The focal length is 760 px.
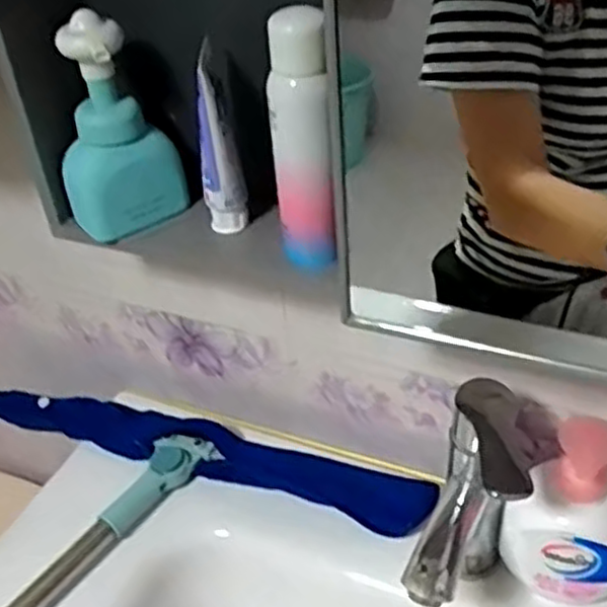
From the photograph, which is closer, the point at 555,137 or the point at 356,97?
the point at 555,137

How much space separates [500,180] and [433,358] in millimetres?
211

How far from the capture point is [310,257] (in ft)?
1.679

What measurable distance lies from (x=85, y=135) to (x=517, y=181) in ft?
1.335

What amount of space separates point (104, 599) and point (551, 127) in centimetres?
62.3

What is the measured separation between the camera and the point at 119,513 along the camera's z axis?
2.259ft

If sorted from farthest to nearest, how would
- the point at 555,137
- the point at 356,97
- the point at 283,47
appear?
the point at 356,97 → the point at 555,137 → the point at 283,47

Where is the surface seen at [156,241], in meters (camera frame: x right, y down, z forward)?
(-0.113, -0.048, 0.589)

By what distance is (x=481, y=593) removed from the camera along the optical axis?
2.061 feet

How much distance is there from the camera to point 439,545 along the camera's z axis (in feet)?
1.741

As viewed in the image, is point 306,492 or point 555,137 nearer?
point 306,492

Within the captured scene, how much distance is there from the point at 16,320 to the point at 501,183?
53.3 centimetres

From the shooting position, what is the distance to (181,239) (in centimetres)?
59.5

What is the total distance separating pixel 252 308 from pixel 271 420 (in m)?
0.131

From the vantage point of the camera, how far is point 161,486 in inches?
27.81

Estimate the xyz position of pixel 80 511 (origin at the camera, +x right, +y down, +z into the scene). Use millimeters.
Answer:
(-200, 186, 684)

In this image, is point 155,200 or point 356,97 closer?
point 155,200

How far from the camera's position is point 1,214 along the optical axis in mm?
723

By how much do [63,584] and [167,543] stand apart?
0.093 metres

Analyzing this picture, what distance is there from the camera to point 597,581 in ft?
1.881

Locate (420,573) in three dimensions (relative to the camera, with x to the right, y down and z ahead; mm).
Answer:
(79, 182, 517)

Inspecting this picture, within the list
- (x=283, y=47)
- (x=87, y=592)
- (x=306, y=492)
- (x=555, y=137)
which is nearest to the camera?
(x=283, y=47)

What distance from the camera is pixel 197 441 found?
0.737 m
